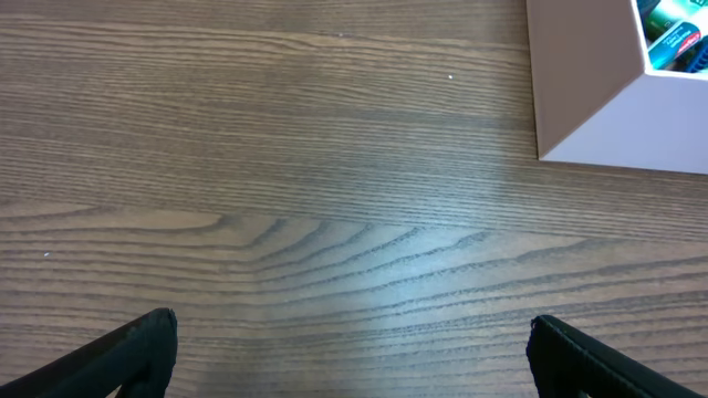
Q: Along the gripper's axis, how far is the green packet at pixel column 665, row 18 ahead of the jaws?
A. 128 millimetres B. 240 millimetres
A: B
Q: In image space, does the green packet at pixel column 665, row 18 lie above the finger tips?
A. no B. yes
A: B
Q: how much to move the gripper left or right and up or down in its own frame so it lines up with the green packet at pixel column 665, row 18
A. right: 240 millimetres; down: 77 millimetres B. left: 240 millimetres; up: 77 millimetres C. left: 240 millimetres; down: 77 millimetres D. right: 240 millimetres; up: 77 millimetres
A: D
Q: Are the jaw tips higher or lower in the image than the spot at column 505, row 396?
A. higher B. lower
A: A
